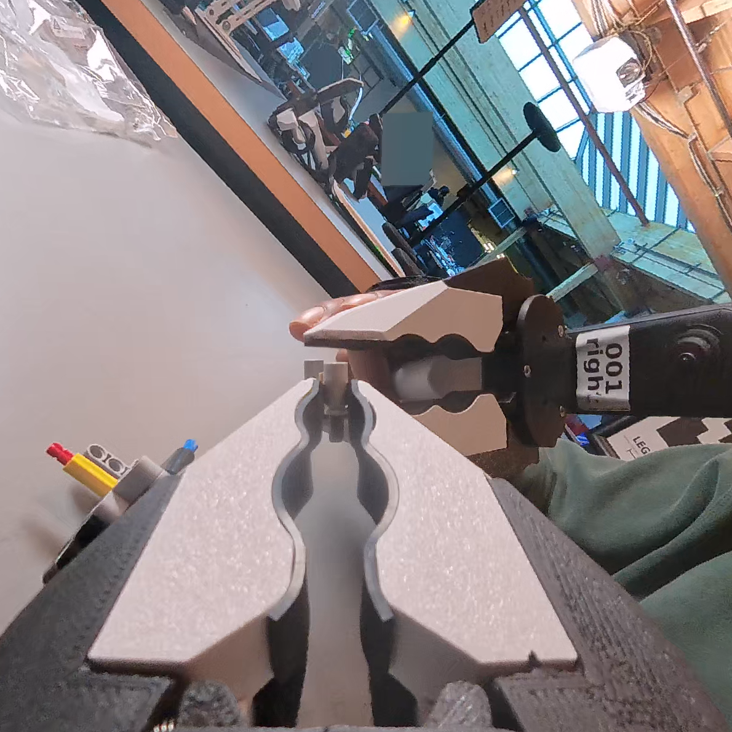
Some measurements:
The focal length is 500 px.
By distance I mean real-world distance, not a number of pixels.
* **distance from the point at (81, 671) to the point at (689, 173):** 627.1 centimetres
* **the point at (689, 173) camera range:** 520.5 centimetres
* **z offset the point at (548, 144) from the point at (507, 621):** 391.9 centimetres
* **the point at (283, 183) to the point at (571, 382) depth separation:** 37.9 centimetres
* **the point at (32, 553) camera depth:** 14.6 centimetres
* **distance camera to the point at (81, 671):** 5.6 centimetres
